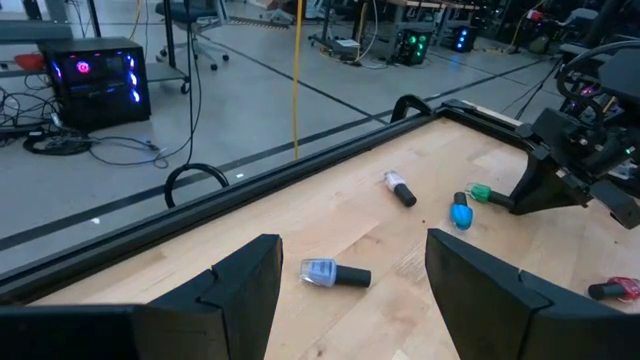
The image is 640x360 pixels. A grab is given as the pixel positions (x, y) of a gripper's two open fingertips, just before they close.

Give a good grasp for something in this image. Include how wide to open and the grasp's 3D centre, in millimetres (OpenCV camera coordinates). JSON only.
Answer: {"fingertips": [[434, 204], [482, 217]], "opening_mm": 61, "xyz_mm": [171, 35, 406]}

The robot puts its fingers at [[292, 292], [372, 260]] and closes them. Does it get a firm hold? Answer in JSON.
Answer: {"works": false, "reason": "slips"}

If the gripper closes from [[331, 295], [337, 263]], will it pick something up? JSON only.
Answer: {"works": true}

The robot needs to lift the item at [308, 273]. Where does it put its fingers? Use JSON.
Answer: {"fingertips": [[330, 301], [337, 258]]}

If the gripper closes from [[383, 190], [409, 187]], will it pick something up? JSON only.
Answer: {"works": true}

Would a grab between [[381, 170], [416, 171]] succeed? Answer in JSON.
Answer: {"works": false, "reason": "misses"}

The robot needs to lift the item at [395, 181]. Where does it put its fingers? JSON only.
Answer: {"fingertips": [[377, 189], [415, 189]]}

